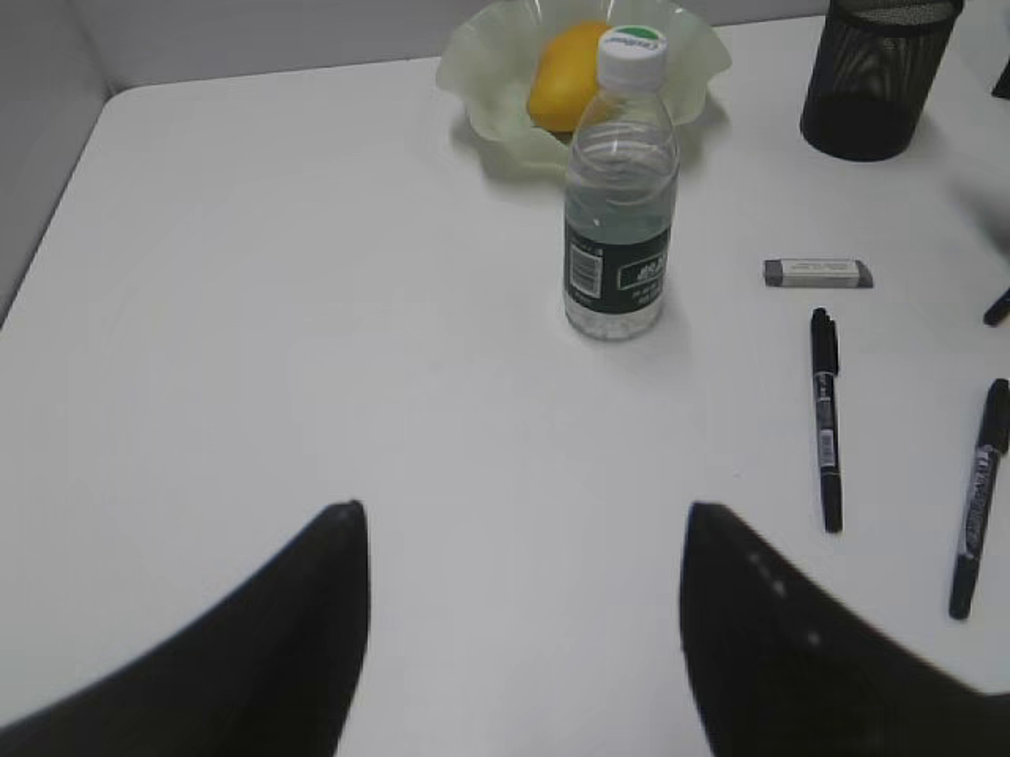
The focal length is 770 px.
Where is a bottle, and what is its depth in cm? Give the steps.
Position in the image: (625, 153)
Endpoints: (567, 176), (675, 189)
Span in the image = √((675 - 567)² + (189 - 176)²) = 109 px
Real span ≈ 5.3 cm
Depth = focal length · real span / span in the image = 770 · 5.3 / 109 = 37.4 cm
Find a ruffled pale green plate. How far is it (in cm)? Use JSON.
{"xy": [493, 54], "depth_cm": 61.6}
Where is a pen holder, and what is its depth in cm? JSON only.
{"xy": [881, 48], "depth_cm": 49.0}
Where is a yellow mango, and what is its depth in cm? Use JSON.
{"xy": [562, 90], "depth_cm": 55.4}
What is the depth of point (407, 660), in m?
0.342
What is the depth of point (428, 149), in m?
0.594
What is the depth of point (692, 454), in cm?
40.1
